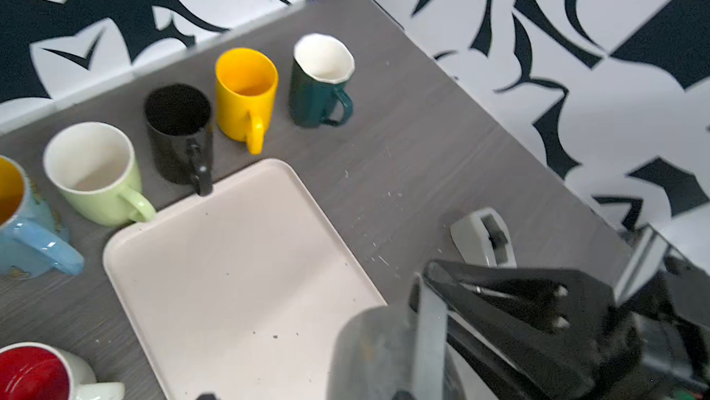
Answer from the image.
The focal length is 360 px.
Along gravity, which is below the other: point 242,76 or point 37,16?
It's point 242,76.

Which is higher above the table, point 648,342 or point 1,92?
Point 648,342 is higher.

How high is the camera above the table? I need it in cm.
The camera is at 44.9 cm.

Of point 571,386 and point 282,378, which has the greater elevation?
Point 571,386 is higher.

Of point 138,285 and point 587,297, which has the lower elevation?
It's point 138,285.

